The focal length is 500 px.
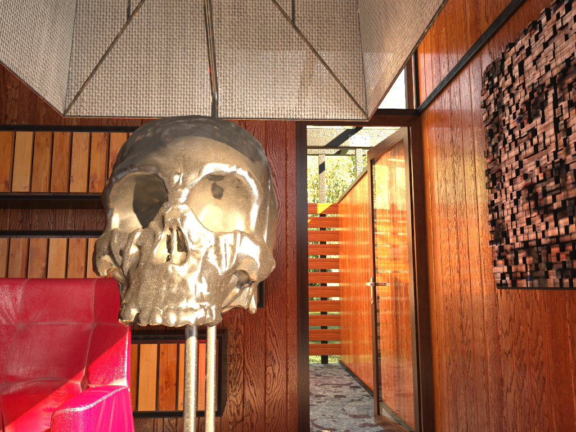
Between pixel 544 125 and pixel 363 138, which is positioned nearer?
pixel 544 125

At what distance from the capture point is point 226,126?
13.2 inches

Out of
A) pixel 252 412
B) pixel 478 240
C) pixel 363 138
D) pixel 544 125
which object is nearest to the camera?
pixel 544 125

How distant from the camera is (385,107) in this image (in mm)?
3003

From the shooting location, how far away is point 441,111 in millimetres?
2627

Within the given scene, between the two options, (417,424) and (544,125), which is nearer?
(544,125)

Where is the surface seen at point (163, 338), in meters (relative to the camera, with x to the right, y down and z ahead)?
(-0.61, 0.60, 2.45)

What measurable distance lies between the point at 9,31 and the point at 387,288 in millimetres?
3079

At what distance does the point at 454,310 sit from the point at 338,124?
4.03ft

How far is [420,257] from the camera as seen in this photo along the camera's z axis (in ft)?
9.36

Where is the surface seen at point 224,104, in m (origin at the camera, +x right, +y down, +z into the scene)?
(-0.07, -0.12, 0.52)

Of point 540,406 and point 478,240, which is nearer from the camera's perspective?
point 540,406

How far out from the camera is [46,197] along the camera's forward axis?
251 cm

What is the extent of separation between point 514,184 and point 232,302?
164 centimetres

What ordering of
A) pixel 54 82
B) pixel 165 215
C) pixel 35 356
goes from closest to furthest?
pixel 165 215
pixel 54 82
pixel 35 356

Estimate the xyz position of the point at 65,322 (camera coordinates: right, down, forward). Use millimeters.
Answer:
(-758, 363, 1700)

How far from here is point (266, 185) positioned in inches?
14.1

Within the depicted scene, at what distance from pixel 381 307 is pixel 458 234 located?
44.1 inches

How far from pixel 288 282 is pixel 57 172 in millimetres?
1334

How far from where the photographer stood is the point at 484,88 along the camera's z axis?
1.97m

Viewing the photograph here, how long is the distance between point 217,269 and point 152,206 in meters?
0.07

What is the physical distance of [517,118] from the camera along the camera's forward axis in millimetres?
1722

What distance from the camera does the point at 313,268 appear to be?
606cm
